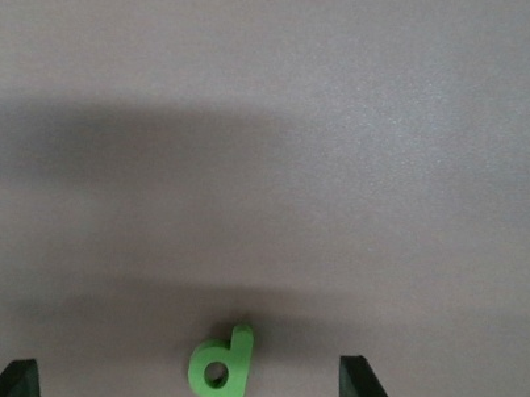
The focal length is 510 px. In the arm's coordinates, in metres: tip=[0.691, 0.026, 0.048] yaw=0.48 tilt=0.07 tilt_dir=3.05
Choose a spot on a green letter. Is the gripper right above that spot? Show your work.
Green letter: pixel (230, 355)
Going straight down, the gripper lands at: (205, 309)
Gap right in the image: about 0.010 m
Gap up in the image: about -0.017 m
Image right, in the arm's axes = (cos(yaw), sin(yaw)) = (cos(0.48), sin(0.48)) = (0.887, 0.462)
Image up, in the arm's axes = (-sin(yaw), cos(yaw)) = (-0.462, 0.887)
Move = gap right * image right + gap up * image up = 0.010 * (0.887, 0.462) + (-0.017) * (-0.462, 0.887) = (0.017, -0.010) m
Goal = tip + move = (0.691, 0.026) + (0.017, -0.010) = (0.708, 0.016) m
Length of the move = sqrt(0.017^2 + (-0.010)^2) = 0.01972 m
Lined up (within 0.02 m)? 0.01972 < 0.02, so yes
